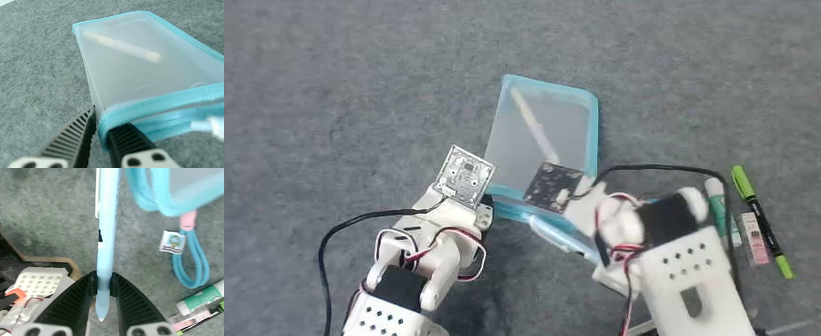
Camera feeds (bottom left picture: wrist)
I'm curious how wide the paper tag at (172, 242) is.
Answer: around 0.032 m
